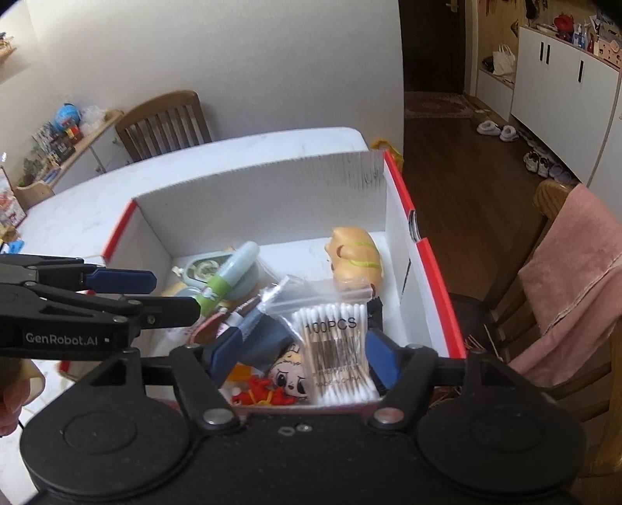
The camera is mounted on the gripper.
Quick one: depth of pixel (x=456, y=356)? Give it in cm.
13.0
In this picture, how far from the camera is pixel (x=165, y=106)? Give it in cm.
100.3
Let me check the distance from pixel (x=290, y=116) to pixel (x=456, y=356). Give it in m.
1.256
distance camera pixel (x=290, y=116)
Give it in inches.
45.6
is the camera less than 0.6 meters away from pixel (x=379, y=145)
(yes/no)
No
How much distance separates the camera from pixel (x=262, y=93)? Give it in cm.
106.7
